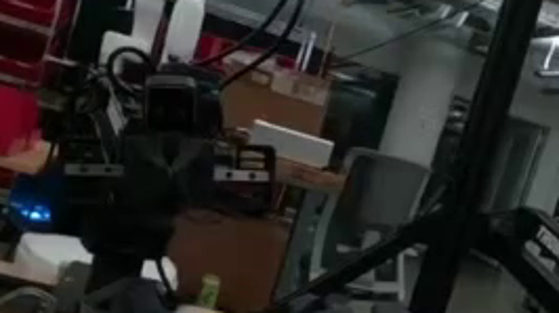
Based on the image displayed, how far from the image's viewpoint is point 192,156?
21.28 inches

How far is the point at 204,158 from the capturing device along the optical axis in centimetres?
54.1

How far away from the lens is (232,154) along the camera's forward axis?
1.940 ft

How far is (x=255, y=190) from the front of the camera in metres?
0.609
